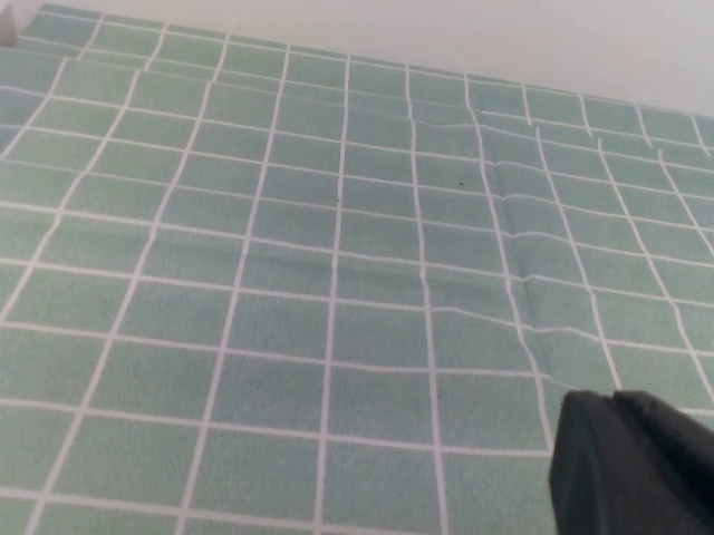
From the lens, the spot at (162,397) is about 12.3 inches away.
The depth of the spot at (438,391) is 13.4 inches.
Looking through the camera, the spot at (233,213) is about 16.6 inches away.
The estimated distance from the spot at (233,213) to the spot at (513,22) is 13.6 inches.
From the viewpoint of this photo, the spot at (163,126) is 19.1 inches away.
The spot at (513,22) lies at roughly 24.1 inches from the camera.
